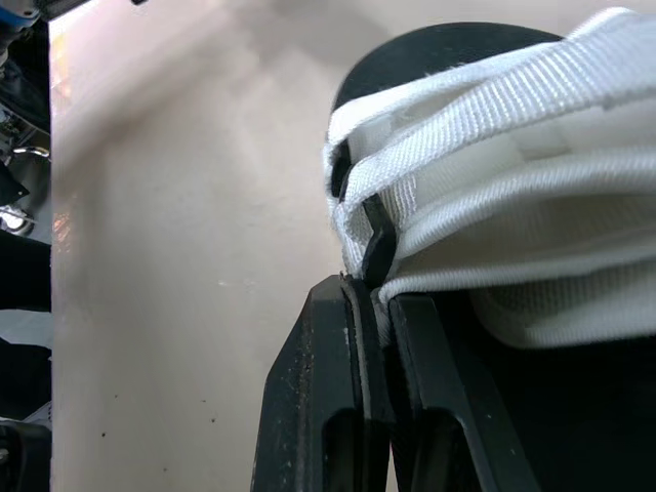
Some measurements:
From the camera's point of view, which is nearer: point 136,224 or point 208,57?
Closer: point 136,224
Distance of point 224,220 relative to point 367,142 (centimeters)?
Somewhere around 13 cm.
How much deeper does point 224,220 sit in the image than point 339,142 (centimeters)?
About 12 cm further away.
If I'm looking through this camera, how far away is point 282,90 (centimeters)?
23 cm from the camera.
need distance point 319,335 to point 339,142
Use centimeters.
About 4 cm apart.
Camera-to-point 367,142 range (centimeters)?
Maybe 8 cm.
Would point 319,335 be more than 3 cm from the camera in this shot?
yes
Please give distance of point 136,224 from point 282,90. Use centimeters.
Roughly 11 cm.
